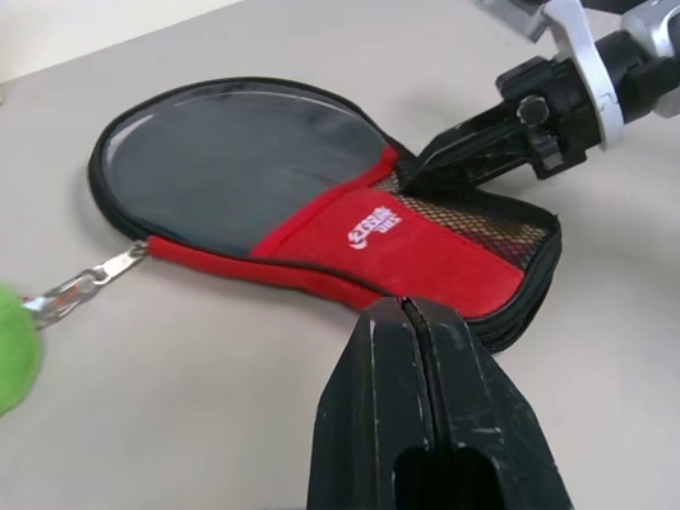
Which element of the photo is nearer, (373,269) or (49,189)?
(373,269)

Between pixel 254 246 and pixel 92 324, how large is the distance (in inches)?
3.32

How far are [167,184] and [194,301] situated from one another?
3.31 inches

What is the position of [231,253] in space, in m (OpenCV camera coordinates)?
(-0.054, -0.001, 0.254)

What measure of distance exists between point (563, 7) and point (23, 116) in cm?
37.3

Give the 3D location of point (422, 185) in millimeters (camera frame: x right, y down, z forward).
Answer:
(47, -39, 284)

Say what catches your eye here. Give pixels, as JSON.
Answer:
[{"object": "short metal chain", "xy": [82, 284]}]

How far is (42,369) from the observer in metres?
0.223

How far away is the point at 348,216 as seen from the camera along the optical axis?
0.269 metres

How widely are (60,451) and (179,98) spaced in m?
0.232

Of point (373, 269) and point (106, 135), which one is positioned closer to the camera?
point (373, 269)

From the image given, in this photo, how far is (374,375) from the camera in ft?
0.220

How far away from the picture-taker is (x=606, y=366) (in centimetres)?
22.5

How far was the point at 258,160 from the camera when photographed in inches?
12.44

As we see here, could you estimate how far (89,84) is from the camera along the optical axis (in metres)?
0.424

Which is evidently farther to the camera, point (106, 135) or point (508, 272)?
point (106, 135)

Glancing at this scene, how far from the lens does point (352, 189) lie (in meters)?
0.290

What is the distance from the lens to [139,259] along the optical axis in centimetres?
26.8
